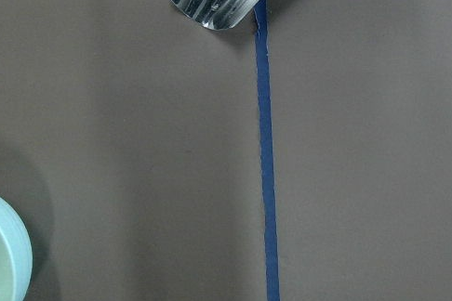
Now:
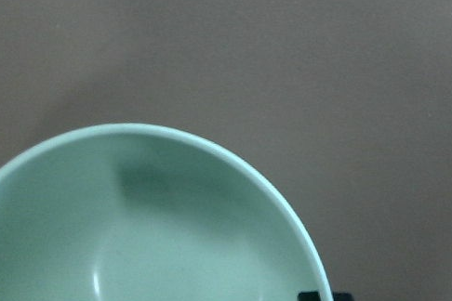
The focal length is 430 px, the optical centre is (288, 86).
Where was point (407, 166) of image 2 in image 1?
[95, 202]
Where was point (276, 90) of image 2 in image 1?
[26, 156]
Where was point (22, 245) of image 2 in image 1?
out of view
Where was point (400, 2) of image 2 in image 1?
[95, 111]
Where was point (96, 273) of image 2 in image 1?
out of view
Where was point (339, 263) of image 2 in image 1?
[57, 251]
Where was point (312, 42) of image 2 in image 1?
[47, 130]
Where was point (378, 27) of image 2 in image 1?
[83, 124]
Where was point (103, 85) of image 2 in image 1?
out of view
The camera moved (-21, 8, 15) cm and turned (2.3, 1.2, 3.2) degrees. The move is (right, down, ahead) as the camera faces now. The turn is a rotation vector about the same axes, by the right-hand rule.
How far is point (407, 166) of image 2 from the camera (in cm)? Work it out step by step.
In image 1: (95, 202)
Lens distortion: small
Corrected for the turn = (95, 202) rotated by (-2.3, -1.2, -3.2) degrees = (89, 233)
Parallax in x = 89 - 407 = -318 px
Pixels from centre = 89 - 288 = -199 px
Depth = (focal length × move right - pixels from centre × move ahead) / parallax = (430 × (-21) - (-199) × 15) / (-318) = (-9030 - (-2985)) / (-318) = -6045 / (-318) = 19.0 cm
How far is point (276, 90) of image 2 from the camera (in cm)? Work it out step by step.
In image 1: (26, 156)
Lens distortion: small
Corrected for the turn = (26, 156) rotated by (-2.3, -1.2, -3.2) degrees = (16, 190)
Parallax in x = 16 - 276 = -260 px
Pixels from centre = 16 - 288 = -272 px
Depth = (focal length × move right - pixels from centre × move ahead) / parallax = (430 × (-21) - (-272) × 15) / (-260) = (-9030 - (-4080)) / (-260) = -4950 / (-260) = 19.0 cm
